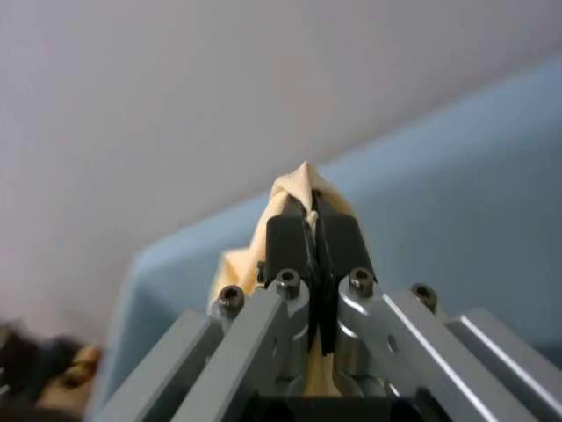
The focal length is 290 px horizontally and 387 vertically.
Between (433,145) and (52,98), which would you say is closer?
(433,145)

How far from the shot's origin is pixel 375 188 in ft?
1.825

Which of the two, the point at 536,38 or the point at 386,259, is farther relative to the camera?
the point at 386,259

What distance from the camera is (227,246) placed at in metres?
0.823

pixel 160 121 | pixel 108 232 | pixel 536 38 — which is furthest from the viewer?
pixel 108 232

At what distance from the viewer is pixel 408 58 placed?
0.530m

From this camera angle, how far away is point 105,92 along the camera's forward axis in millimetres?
875

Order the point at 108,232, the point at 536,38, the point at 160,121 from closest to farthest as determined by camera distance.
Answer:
the point at 536,38, the point at 160,121, the point at 108,232

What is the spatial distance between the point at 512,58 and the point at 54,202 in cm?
173.8

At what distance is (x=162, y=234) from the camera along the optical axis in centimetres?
123.1

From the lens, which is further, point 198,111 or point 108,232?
point 108,232

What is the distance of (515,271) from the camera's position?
19.42 inches

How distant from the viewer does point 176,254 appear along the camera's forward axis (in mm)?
1023

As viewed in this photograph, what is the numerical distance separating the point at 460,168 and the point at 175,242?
37.37 inches

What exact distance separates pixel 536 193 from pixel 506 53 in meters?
0.184

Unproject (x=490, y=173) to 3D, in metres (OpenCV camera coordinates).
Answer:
(0.332, -0.045, 0.444)

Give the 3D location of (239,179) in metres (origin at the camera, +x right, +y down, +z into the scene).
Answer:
(-0.121, -0.075, 0.877)

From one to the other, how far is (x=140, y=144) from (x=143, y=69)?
240 mm

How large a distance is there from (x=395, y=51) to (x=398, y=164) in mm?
159

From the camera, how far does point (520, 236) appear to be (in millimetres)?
464

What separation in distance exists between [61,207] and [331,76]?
1.407 m

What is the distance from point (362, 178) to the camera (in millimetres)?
583

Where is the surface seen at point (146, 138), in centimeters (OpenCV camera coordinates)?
(-43.2, -18.0, 92.8)
